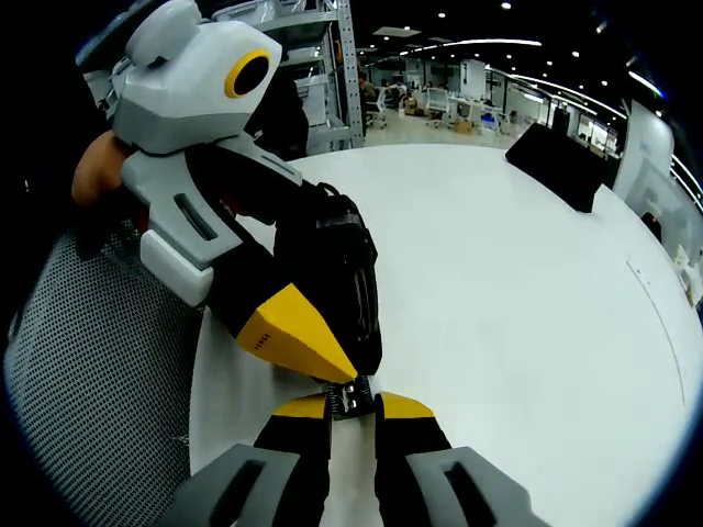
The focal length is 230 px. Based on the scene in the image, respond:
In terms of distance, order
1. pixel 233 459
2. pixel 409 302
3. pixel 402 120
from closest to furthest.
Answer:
1. pixel 233 459
2. pixel 409 302
3. pixel 402 120

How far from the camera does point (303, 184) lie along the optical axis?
0.470ft

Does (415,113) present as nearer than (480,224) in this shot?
No

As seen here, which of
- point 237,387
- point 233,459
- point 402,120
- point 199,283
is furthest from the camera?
point 402,120

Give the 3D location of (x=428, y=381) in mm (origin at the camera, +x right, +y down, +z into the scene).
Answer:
(46, 64, 129)

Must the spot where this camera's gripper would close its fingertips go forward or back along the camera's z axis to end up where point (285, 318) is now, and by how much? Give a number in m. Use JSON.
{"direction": "back", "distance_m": 0.044}

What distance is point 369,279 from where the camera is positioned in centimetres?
9.0

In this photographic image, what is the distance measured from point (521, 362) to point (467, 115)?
382.0cm

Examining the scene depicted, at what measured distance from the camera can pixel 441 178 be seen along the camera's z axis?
316 millimetres

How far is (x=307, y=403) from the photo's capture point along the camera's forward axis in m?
0.089

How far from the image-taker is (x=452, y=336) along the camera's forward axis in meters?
0.148

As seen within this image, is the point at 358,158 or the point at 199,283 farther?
the point at 358,158

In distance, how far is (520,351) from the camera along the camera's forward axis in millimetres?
131

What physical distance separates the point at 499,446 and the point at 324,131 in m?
0.933

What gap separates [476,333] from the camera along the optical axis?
147 mm

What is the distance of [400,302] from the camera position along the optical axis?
171mm

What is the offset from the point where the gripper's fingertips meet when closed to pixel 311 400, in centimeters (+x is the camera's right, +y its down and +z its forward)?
(-2.3, -0.7, -3.2)

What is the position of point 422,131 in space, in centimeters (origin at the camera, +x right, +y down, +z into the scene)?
(90.9, -196.5, 256.0)

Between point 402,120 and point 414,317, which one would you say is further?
point 402,120

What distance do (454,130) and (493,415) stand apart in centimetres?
367.3

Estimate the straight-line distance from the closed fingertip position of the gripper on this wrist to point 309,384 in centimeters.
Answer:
3.4

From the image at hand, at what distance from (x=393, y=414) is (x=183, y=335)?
7.61 inches

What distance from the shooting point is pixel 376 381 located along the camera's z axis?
13.3 centimetres

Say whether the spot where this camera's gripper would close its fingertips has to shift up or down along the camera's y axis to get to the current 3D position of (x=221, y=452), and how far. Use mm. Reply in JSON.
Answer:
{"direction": "down", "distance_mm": 50}

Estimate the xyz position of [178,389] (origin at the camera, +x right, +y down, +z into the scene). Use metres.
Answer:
(-0.148, 0.094, 0.138)

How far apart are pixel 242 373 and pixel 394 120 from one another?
12.427ft

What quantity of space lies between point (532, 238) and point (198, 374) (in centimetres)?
35.9
